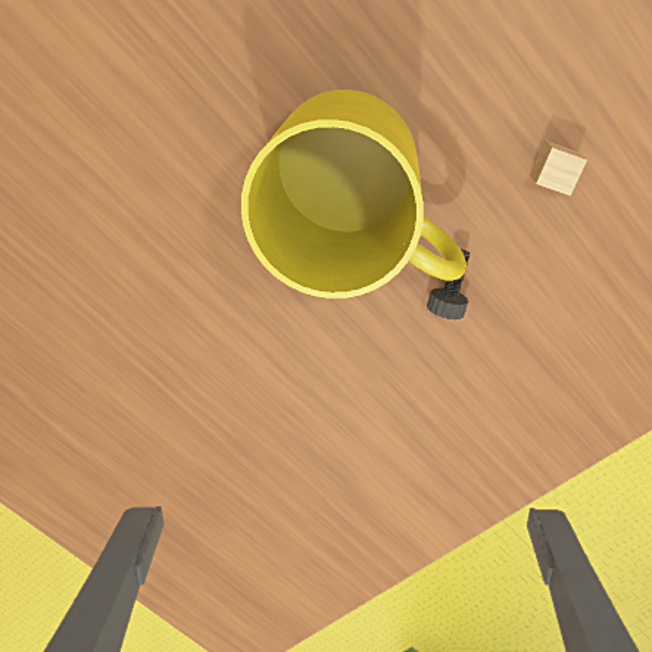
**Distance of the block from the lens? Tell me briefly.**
Maybe 38 centimetres.

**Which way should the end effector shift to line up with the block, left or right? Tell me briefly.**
For the block, it's right.

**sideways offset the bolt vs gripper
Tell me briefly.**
Maybe 6 centimetres to the right.

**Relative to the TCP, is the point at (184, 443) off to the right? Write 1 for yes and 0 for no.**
0

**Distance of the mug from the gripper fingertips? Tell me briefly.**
I estimate 30 centimetres.

